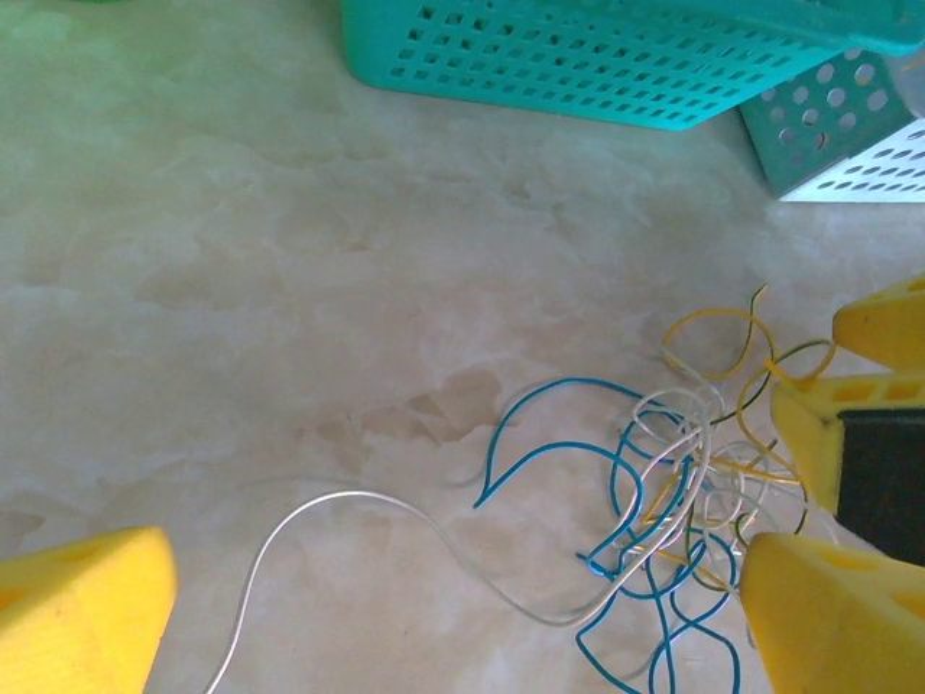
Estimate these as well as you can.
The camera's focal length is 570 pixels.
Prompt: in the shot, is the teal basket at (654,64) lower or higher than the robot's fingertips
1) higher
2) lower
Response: 1)

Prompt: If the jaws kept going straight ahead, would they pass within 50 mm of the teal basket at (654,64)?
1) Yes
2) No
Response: 2)

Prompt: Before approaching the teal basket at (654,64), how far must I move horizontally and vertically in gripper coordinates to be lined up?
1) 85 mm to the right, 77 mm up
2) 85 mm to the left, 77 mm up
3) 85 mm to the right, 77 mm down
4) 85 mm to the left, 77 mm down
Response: 1)

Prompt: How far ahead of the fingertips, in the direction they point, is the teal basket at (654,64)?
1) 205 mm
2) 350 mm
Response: 1)

